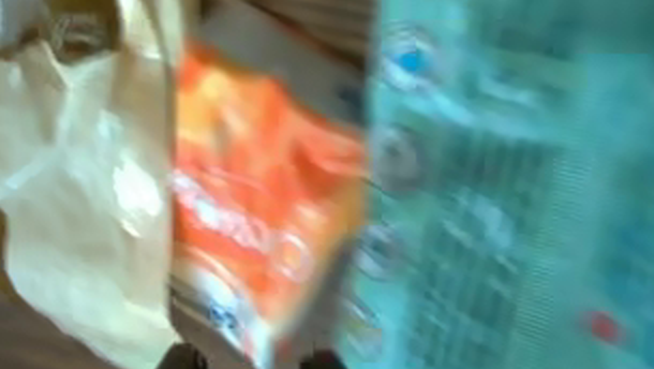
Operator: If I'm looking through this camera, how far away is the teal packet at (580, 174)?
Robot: approximately 12.0 cm
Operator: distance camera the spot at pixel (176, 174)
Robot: approximately 15.2 cm
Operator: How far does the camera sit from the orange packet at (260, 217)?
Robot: approximately 14.9 cm
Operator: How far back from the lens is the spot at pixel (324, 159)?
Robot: approximately 13.8 cm
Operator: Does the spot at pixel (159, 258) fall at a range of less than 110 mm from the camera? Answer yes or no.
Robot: no
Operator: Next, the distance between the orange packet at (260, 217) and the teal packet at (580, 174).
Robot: approximately 6.4 cm
